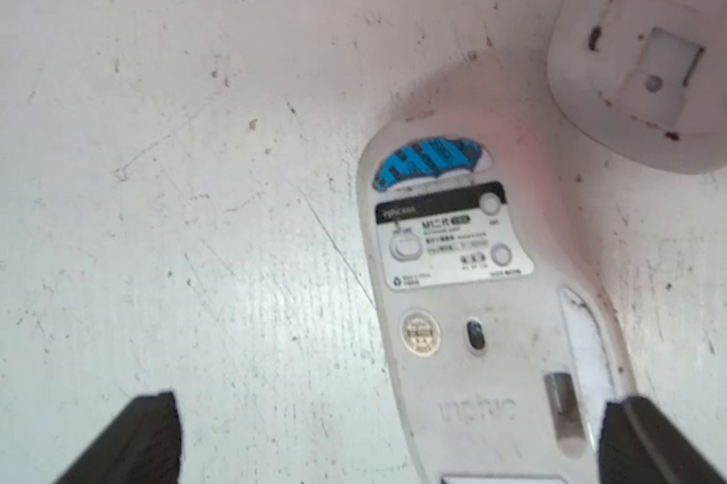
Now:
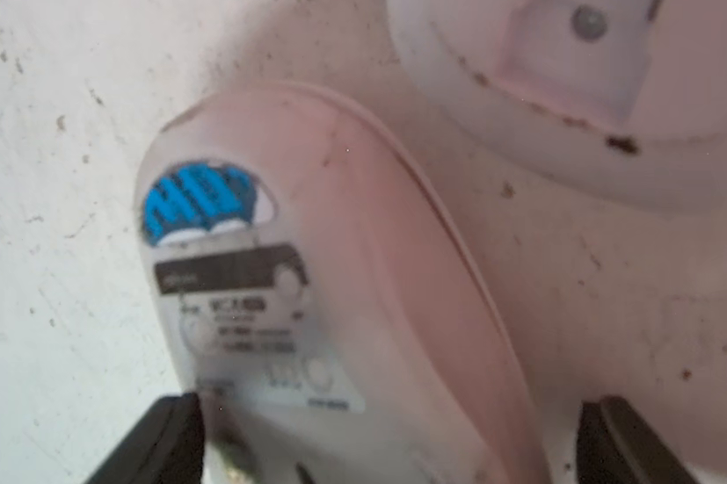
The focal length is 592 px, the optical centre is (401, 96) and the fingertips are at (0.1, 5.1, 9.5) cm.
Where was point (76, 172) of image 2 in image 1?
[254, 161]
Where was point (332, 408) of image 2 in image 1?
[508, 275]
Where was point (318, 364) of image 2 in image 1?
[503, 250]
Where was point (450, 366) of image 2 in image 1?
[580, 249]
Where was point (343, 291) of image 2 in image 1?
[526, 207]
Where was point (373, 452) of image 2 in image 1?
[532, 297]
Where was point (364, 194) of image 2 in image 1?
[532, 160]
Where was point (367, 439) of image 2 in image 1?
[530, 290]
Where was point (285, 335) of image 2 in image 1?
[481, 235]
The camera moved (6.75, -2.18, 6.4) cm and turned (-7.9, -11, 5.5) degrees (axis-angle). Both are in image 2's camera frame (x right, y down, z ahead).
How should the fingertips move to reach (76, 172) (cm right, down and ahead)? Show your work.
Match in image 1: (254, 161)
Lens distortion: small
Without the rotation = (254, 161) rotated by (7.9, 11, -5.5) degrees = (374, 86)
Disparity in x = 374 - 76 = 298 px
Pixels from centre = 374 - 401 = -27 px
Depth = (focal length * move right - pixels from centre * move ahead) / disparity = (592 * 6.75 - (-27) * 6.4) / 298 = (3996 - (-172.8)) / 298 = 4168.8 / 298 = 14.0 cm
Right of the camera = (x - centre x) * depth / focal length = (76 - 401) * 14.0 / 592 = -7.7 cm
Down from the camera = (y - centre y) * depth / focal length = (172 - 96) * 14.0 / 592 = 1.8 cm
From the fingertips = (right, down, depth) - fingertips = (-7.7, 1.8, 14.0) - (0.1, 5.1, 9.5) = (-7.8, -3.3, 4.5) cm
Between the fingers? no
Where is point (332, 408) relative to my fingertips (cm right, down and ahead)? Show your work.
Match in image 1: (508, 275)
Lens distortion: small
Without the rotation = (508, 275) rotated by (7.9, 11, -5.5) degrees = (639, 180)
Disparity in x = 639 - 332 = 307 px
Pixels from centre = 639 - 401 = 238 px
Depth = (focal length * move right - pixels from centre * move ahead) / disparity = (592 * 6.75 - 238 * 6.4) / 307 = (3996 - 1523.2) / 307 = 2472.8 / 307 = 8.1 cm
Right of the camera: about -0.9 cm
Down from the camera: about 4.0 cm
From the fingertips = (right, down, depth) - fingertips = (-0.9, 4.0, 8.1) - (0.1, 5.1, 9.5) = (-1.0, -1.1, -1.4) cm
Between the fingers? maybe
